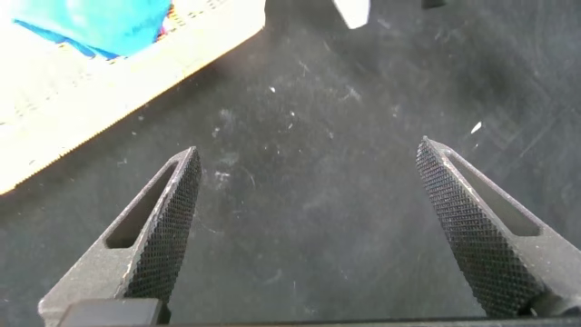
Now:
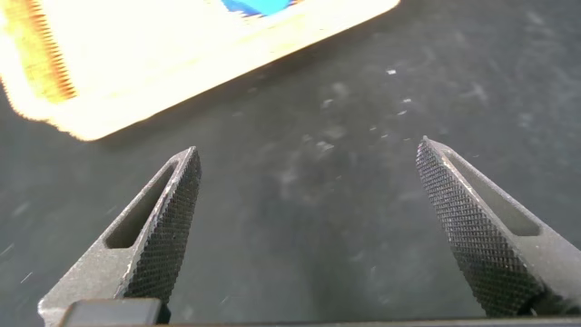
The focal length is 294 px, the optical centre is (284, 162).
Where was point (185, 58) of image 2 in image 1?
[36, 117]
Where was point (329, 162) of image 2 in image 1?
[230, 189]
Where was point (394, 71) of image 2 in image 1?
[273, 88]
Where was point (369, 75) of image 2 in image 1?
[253, 96]
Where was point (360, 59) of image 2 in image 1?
[241, 82]
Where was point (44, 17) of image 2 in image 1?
out of view
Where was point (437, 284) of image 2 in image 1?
[355, 280]
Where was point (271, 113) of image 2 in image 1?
[160, 153]
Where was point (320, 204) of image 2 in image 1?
[229, 235]
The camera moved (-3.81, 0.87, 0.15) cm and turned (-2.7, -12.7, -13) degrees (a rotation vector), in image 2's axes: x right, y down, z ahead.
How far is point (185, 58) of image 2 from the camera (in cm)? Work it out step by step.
Same point in image 1: (36, 117)
Lens distortion: small
Without the rotation = (36, 117) rotated by (2.7, 12.7, 13) degrees = (144, 69)
Parallax in x = 144 − 185 = -41 px
Pixels from centre = 144 − 284 = -140 px
Depth = (focal length × move right − pixels from centre × move ahead) ÷ parallax = (294 × (-3.81) − (-140) × 0.15) ÷ (-41) = (-1120.14 − (-21)) ÷ (-41) = -1099.14 ÷ (-41) = 26.8 cm
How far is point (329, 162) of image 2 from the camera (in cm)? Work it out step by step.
Same point in image 1: (230, 189)
Lens distortion: small
Without the rotation = (230, 189) rotated by (2.7, 12.7, 13) degrees = (292, 170)
Parallax in x = 292 − 329 = -37 px
Pixels from centre = 292 − 284 = 8 px
Depth = (focal length × move right − pixels from centre × move ahead) ÷ parallax = (294 × (-3.81) − 8 × 0.15) ÷ (-37) = (-1120.14 − 1.2) ÷ (-37) = -1121.34 ÷ (-37) = 30.3 cm
